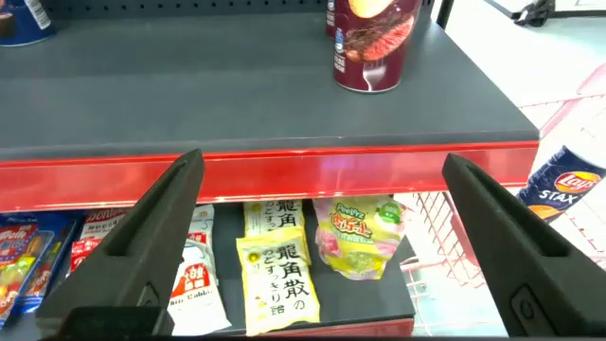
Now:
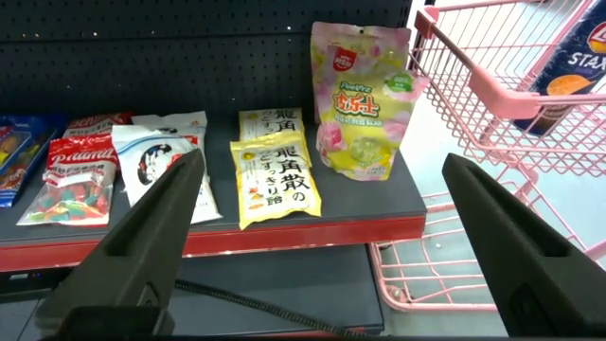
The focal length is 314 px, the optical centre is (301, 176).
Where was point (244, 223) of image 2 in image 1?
[251, 333]
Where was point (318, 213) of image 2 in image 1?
[317, 320]
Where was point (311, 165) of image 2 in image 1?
[311, 262]
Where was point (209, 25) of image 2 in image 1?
hidden
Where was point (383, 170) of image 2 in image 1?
[376, 272]
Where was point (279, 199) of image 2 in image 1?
[282, 308]
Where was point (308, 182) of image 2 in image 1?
[307, 287]
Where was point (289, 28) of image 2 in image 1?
hidden
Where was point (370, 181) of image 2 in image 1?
[364, 280]
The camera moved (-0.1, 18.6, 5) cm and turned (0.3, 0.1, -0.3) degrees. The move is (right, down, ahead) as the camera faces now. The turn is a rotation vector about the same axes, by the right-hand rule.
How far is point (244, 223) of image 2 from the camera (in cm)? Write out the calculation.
Match in image 1: (251, 333)
Lens distortion: small
Without the rotation = (251, 333) rotated by (-0.3, -0.1, 0.3) degrees = (249, 335)
Shift in y = 335 - 223 = 112 px
Pixels from centre = 335 - 176 = 159 px
Depth = (focal length · move down - pixels from centre · move ahead) / shift = (314 · 18.6 - 159 · 5) / 112 = (5840.4 - 795) / 112 = 5045.4 / 112 = 45.0 cm
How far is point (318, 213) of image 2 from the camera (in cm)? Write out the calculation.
Match in image 1: (317, 320)
Lens distortion: small
Without the rotation = (317, 320) rotated by (-0.3, -0.1, 0.3) degrees = (316, 322)
Shift in y = 322 - 213 = 109 px
Pixels from centre = 322 - 176 = 146 px
Depth = (focal length · move down - pixels from centre · move ahead) / shift = (314 · 18.6 - 146 · 5) / 109 = (5840.4 - 730) / 109 = 5110.4 / 109 = 46.9 cm
